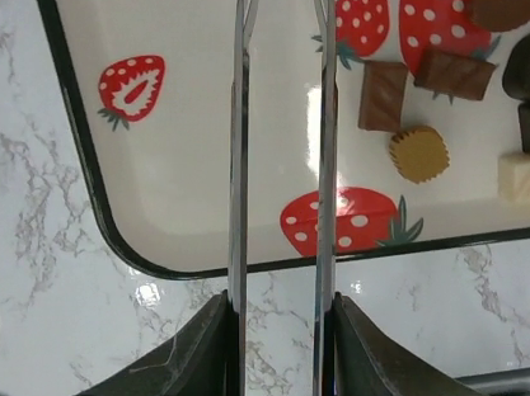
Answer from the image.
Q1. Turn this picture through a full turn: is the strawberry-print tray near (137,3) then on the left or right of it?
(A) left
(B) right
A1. A

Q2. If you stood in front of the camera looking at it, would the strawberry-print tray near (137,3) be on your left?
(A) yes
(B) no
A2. B

